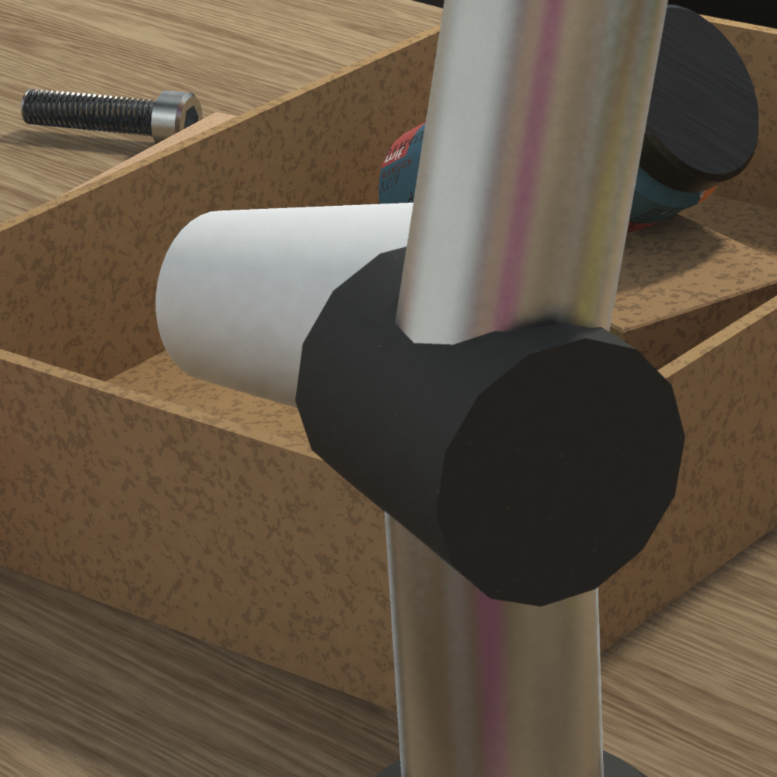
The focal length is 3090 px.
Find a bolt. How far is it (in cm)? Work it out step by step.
Position in the image: (113, 112)
Opposite edges: (21, 115), (202, 117)
Apparent span = √((202 − 21)² + (117 − 115)²) = 181 px
Real span ≈ 8.1 cm
Distance = focal length × real span ÷ apparent span = 3090 × 8.1 ÷ 181 = 138.3 cm
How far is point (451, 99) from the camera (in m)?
0.688
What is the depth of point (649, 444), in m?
0.708
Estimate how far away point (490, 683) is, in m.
0.730
